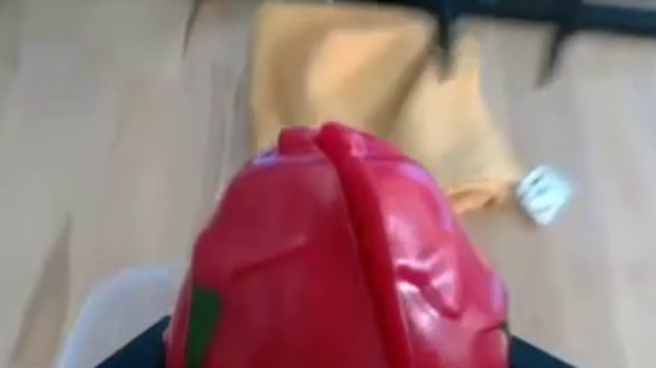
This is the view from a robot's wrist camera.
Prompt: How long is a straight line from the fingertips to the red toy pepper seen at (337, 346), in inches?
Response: It measures 1.5 in.

